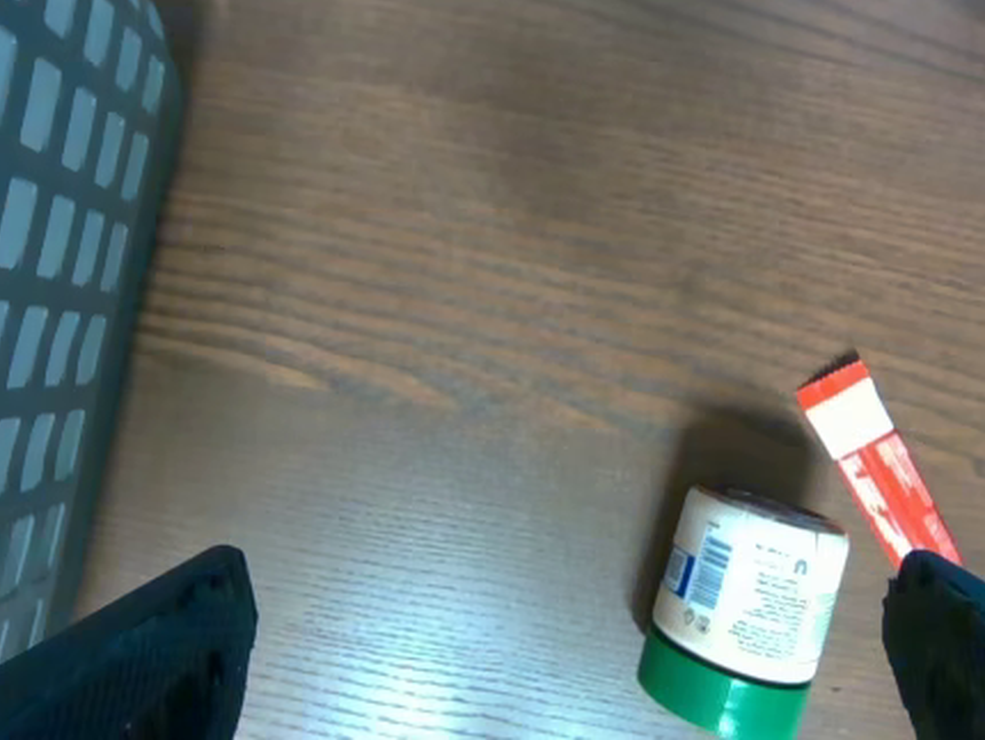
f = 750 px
- Q: in the end effector's frame, how should the end effector translate to align with the grey slotted basket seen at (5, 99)?
- left 154 mm / up 40 mm
- Going 80 mm along the direction the fingers point: short of the grey slotted basket still?
- yes
